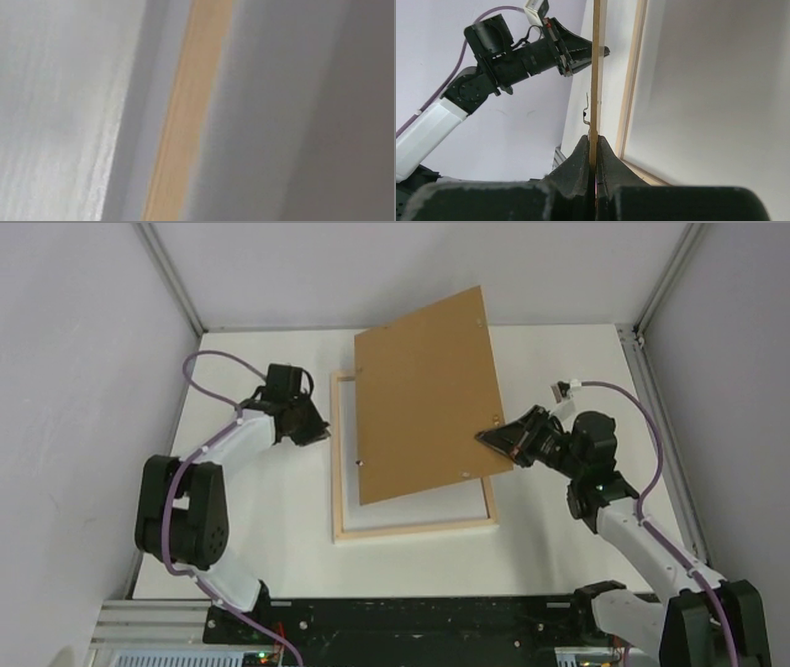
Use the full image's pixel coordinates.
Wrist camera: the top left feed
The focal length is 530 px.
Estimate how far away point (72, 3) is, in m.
0.170
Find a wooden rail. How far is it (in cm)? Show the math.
Position in the image: (203, 66)
Endpoints: (177, 70), (215, 79)
Apparent span = √((215 - 177)² + (79 - 70)²) = 39 px
Actual span ≈ 1.5 cm
Depth = focal length · actual span / apparent span = 530 · 1.5 / 39 = 20.4 cm
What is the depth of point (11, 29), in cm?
16.6
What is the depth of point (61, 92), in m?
0.179
